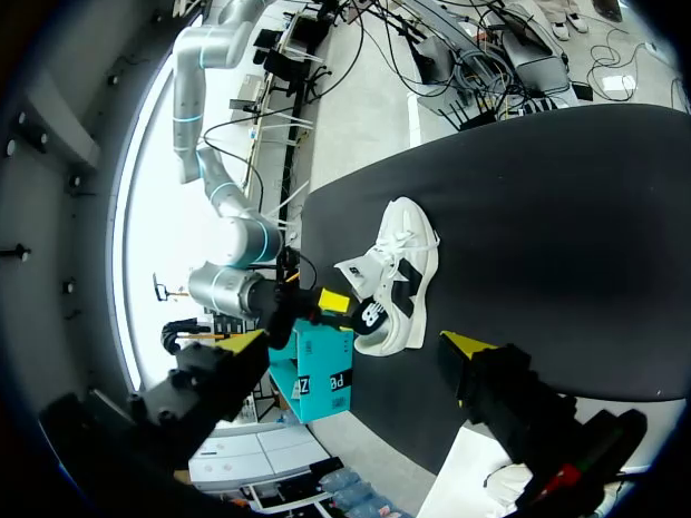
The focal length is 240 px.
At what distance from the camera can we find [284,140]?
3329mm

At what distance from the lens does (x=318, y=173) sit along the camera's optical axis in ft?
8.596

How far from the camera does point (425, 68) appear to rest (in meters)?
0.796

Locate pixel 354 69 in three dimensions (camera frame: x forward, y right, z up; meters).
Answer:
(1.995, 0.095, 2.116)

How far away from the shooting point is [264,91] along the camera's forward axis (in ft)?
8.489

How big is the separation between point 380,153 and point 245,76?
3.066 m

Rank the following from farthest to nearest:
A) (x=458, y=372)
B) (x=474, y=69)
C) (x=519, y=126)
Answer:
(x=474, y=69) > (x=519, y=126) > (x=458, y=372)

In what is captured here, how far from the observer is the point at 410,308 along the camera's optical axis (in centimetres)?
39.2

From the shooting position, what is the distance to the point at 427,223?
37.9 centimetres

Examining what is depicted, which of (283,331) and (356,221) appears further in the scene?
(356,221)

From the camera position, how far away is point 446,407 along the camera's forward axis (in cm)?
34.3

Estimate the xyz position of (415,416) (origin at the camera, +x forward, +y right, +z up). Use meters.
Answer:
(0.402, 0.146, -0.335)

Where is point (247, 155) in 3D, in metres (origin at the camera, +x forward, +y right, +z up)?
(2.897, -1.392, 1.460)

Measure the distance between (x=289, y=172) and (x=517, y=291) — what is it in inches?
143.50

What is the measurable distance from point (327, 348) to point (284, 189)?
325.5cm

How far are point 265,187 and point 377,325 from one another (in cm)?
335.8

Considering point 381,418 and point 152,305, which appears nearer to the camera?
point 381,418

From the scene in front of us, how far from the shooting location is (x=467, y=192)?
33.5 centimetres

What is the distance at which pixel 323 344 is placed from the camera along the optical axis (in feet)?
1.804

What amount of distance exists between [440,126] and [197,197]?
118.10 inches

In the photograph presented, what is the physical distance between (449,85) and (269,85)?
9.465 feet

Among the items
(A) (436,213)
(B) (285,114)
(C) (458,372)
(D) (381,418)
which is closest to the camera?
(C) (458,372)

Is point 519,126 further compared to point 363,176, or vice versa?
point 363,176
